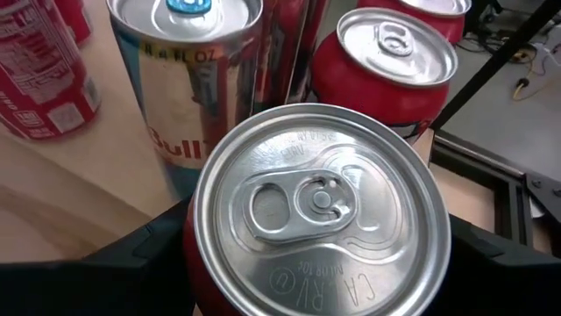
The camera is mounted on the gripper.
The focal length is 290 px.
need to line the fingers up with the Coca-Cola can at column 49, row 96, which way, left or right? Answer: left
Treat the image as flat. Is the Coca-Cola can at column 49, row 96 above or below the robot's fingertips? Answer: above
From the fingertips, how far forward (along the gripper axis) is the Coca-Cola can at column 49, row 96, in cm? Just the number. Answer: 8
